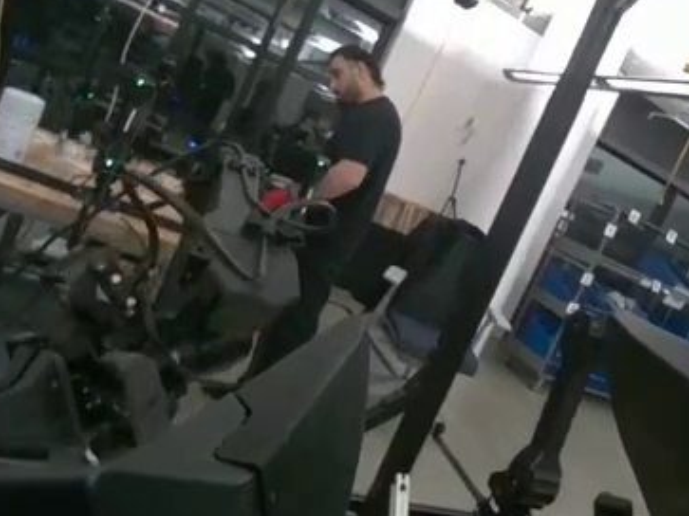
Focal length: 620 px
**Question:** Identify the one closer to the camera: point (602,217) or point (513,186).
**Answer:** Point (513,186).

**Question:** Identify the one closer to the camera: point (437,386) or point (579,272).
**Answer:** Point (437,386).

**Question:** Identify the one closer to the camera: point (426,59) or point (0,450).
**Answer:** Point (0,450).

